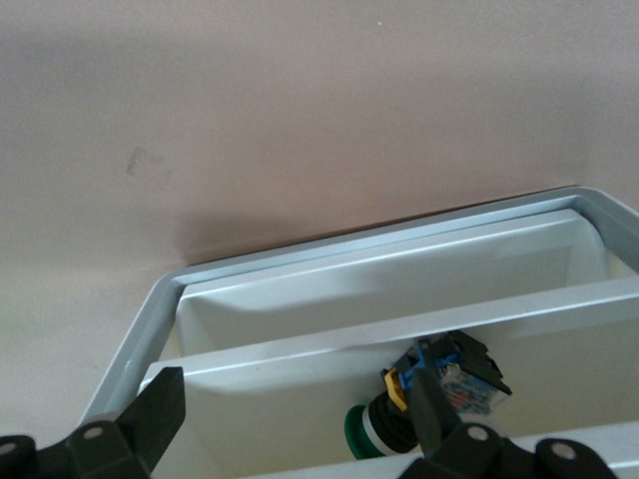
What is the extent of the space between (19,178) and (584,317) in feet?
1.044

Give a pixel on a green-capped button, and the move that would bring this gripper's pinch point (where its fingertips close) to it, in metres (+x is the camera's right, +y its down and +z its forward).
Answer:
[374,428], offset (0.036, 0.028, 0.024)

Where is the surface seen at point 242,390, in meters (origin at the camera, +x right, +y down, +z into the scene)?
(-0.042, 0.076, 0.199)

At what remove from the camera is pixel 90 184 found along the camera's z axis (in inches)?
9.30

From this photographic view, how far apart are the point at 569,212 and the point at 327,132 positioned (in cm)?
15.0

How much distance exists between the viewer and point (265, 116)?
0.702ft

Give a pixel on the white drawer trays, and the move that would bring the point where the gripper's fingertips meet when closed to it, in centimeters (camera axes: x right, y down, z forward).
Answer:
(301,299), offset (-0.4, -2.6, 8.9)

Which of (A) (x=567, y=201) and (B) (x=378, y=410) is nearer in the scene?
(B) (x=378, y=410)

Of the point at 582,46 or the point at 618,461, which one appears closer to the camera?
the point at 618,461

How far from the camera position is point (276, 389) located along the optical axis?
200 mm

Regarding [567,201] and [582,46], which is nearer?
[582,46]

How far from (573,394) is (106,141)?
0.973 feet

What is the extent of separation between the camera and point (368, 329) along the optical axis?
0.607 ft

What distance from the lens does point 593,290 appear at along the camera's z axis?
0.173 metres

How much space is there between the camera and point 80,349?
0.319 meters

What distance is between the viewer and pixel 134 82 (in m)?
0.204

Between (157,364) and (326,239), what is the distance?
0.125 metres

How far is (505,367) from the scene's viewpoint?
192 mm

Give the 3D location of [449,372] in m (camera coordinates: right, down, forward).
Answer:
(0.055, 0.056, 0.167)
